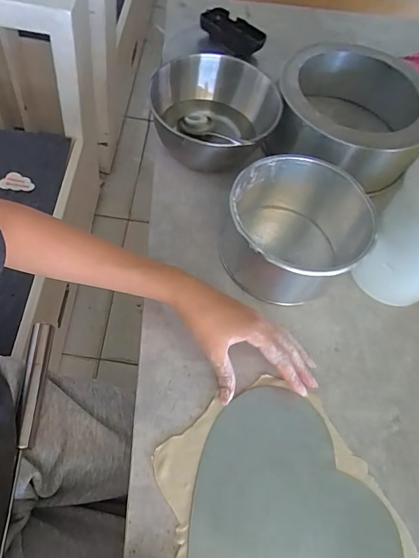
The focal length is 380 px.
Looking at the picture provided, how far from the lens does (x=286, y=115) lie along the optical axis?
1.654 feet

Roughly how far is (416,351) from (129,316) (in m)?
0.624

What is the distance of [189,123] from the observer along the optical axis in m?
0.544

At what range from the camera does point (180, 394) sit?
1.222ft

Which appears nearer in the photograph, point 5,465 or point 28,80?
point 5,465

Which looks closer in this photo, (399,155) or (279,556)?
(279,556)

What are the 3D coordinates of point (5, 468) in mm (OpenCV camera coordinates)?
(-188, 175, 319)

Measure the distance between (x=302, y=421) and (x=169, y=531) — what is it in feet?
0.524

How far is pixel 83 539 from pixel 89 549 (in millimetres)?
15

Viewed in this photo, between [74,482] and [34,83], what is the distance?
0.990 meters

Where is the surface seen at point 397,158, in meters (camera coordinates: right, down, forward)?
(0.215, -0.139, 0.500)

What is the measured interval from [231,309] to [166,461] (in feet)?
0.500

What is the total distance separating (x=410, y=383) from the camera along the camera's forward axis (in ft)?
1.385

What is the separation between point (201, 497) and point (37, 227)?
28.9cm

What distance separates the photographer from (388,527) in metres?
0.344

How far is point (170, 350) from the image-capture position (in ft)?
1.287

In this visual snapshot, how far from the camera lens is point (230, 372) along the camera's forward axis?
1.217ft

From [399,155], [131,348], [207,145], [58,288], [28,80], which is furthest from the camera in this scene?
[28,80]

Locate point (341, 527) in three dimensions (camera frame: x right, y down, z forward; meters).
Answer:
(0.111, 0.216, 0.337)

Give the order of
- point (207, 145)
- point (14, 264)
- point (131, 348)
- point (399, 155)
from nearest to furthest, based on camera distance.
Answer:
point (14, 264)
point (207, 145)
point (399, 155)
point (131, 348)

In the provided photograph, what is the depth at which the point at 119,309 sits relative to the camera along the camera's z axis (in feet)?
2.989

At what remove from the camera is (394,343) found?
17.47 inches

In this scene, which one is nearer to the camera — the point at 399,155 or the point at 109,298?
the point at 399,155
